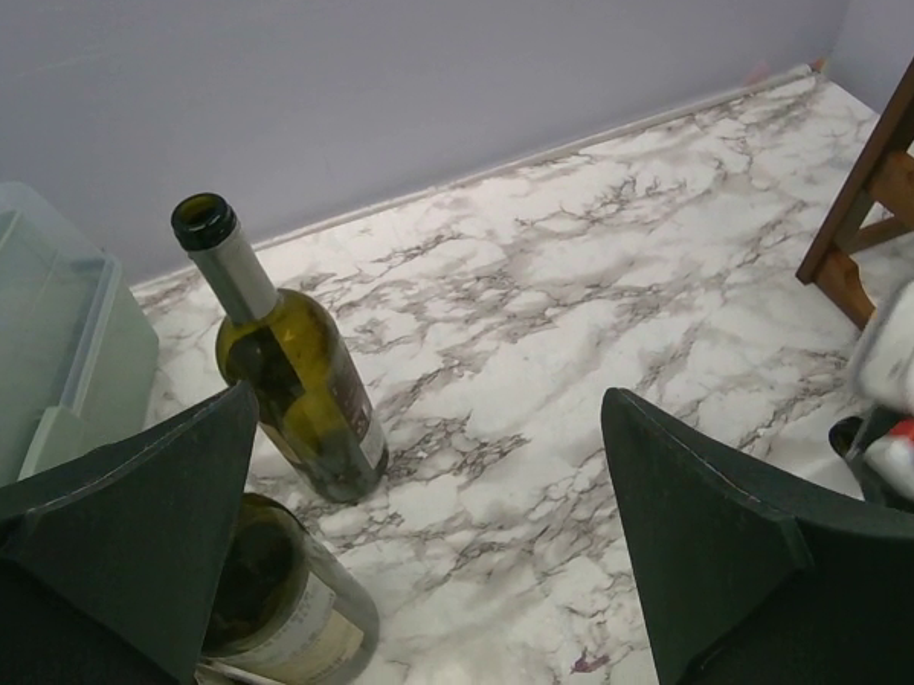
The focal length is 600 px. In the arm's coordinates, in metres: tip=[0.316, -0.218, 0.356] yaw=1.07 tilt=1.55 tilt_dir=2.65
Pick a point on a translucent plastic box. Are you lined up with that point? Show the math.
Translucent plastic box: at (58, 337)
Going straight down, the gripper lands at: (485, 656)
Offset right in the picture ≈ -0.310 m
Offset up in the picture ≈ 0.192 m
Picture right, in the arm's axes = (cos(yaw), sin(yaw)) = (cos(1.07), sin(1.07)) = (0.480, 0.877)
Picture up, in the arm's axes = (-sin(yaw), cos(yaw)) = (-0.877, 0.480)
Move = offset right · picture right + offset up · picture up = -0.310 · (0.480, 0.877) + 0.192 · (-0.877, 0.480) = (-0.317, -0.180) m
Goal = tip + move = (0.316, -0.218) + (-0.317, -0.180) = (-0.001, -0.398) m
Length of the move = √((-0.317)² + (-0.180)²) = 0.365 m
Lined up (within 0.02 m)? 0.365 ≥ 0.02, so no
